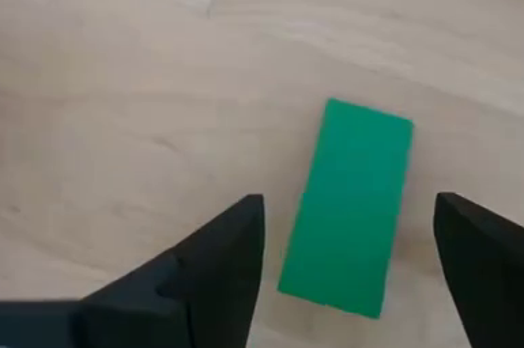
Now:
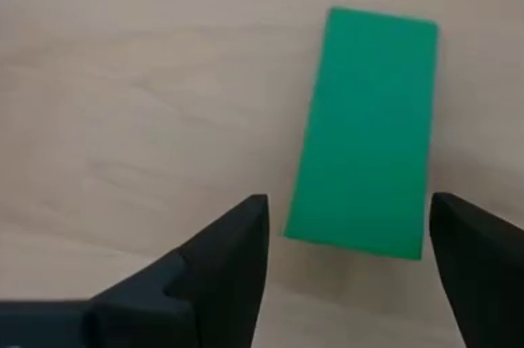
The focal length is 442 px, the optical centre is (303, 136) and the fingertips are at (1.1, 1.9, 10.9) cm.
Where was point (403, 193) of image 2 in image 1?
[372, 260]
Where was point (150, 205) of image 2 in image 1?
[154, 243]
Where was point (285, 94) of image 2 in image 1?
[281, 164]
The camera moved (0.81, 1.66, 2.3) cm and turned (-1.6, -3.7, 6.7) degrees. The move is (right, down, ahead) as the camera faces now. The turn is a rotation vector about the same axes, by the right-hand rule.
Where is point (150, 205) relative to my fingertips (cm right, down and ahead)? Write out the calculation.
Same point in image 1: (154, 243)
Lens distortion: small
Without the rotation = (154, 243) rotated by (1.6, 3.7, -6.7) degrees = (198, 243)
Disparity in x = 198 - 150 = 48 px
Pixels from centre = 198 - 303 = -105 px
Depth = (focal length * move right - pixels from centre * move ahead) / disparity = (442 * 0.81 - (-105) * 2.3) / 48 = (358.02 - (-241.5)) / 48 = 599.52 / 48 = 12.5 cm
Right of the camera = (x - centre x) * depth / focal length = (150 - 303) * 12.5 / 442 = -4.3 cm
Down from the camera = (y - centre y) * depth / focal length = (205 - 136) * 12.5 / 442 = 2.0 cm
From the fingertips = (right, down, depth) - fingertips = (-4.3, 2.0, 12.5) - (1.1, 1.9, 10.9) = (-5.4, 0.1, 1.6) cm
Between the fingers? no
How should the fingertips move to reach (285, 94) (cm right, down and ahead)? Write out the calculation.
Same point in image 1: (281, 164)
Lens distortion: small
Without the rotation = (281, 164) rotated by (1.6, 3.7, -6.7) degrees = (312, 152)
Disparity in y = 152 - 94 = 58 px
Pixels from centre = 152 - 136 = 16 px
Depth = (focal length * move down - pixels from centre * move ahead) / disparity = (442 * 1.66 - 16 * 2.3) / 58 = (733.72 - 36.8) / 58 = 696.92 / 58 = 12.0 cm
Right of the camera = (x - centre x) * depth / focal length = (285 - 303) * 12.0 / 442 = -0.5 cm
Down from the camera = (y - centre y) * depth / focal length = (94 - 136) * 12.0 / 442 = -1.1 cm
From the fingertips = (right, down, depth) - fingertips = (-0.5, -1.1, 12.0) - (1.1, 1.9, 10.9) = (-1.6, -3.0, 1.1) cm
Between the fingers? no
